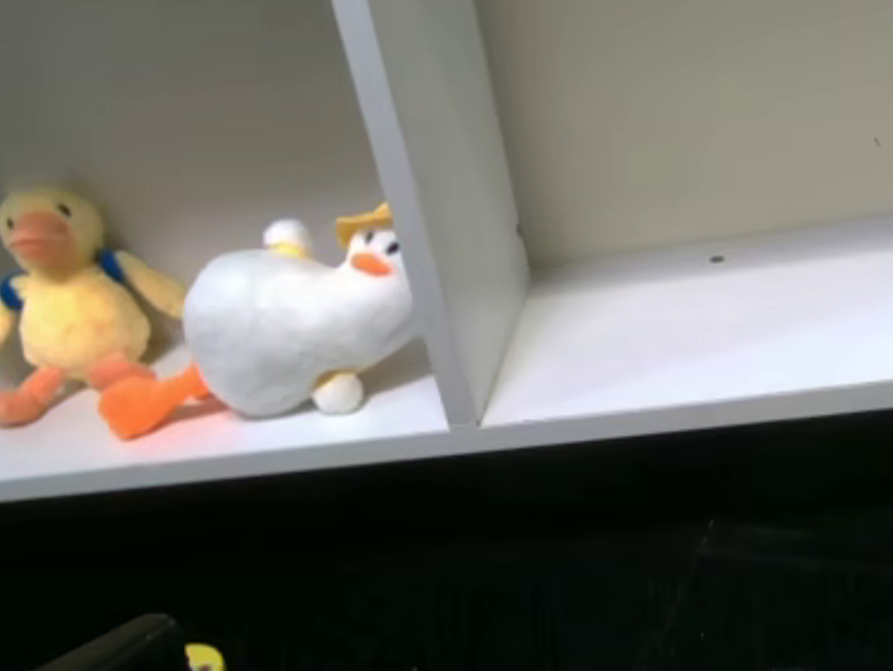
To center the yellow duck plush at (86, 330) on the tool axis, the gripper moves 26.6 centimeters to the left and 9.4 centimeters down.
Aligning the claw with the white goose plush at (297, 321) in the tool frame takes 11.9 centimeters to the left and 5.6 centimeters down.
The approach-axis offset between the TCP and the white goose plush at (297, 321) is 23.7 centimeters.
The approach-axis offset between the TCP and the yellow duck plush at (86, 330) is 31.3 centimeters.
